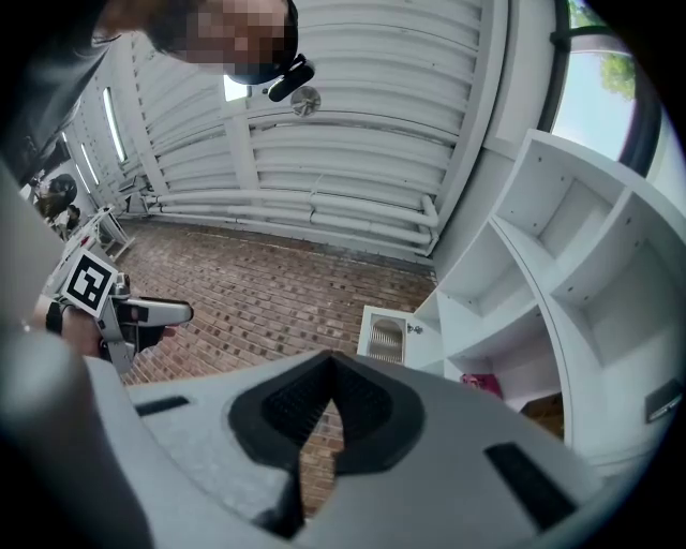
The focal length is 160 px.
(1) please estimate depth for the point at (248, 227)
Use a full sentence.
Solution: The scene depth at the point at (248, 227) is 158.0 centimetres.
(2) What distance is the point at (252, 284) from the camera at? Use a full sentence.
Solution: The point at (252, 284) sits 114.4 centimetres from the camera.
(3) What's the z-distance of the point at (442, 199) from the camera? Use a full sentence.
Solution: Along the camera's viewing axis, the point at (442, 199) is 115.0 centimetres out.
